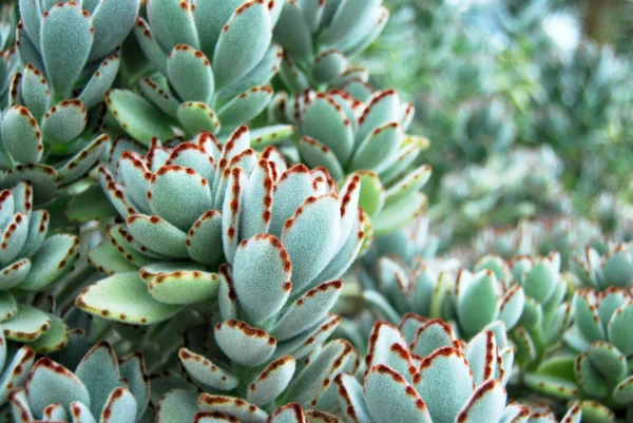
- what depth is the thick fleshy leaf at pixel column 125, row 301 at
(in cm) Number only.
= 44.0
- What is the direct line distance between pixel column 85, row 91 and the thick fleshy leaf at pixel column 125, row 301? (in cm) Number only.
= 11.2
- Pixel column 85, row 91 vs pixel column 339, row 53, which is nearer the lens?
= pixel column 85, row 91
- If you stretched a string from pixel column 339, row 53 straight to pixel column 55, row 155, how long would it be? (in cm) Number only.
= 17.1
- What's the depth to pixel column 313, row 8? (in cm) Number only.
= 55.2
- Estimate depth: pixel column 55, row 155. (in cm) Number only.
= 50.5
